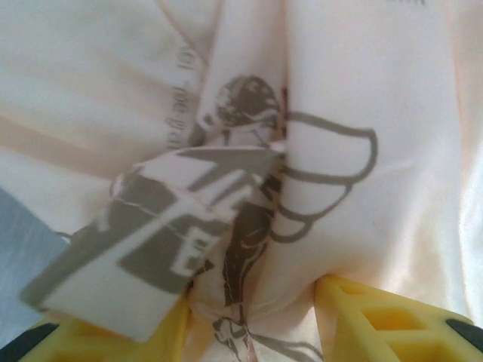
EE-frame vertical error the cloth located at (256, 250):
Up: 18 millimetres
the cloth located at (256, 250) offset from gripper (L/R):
Right: 2 millimetres
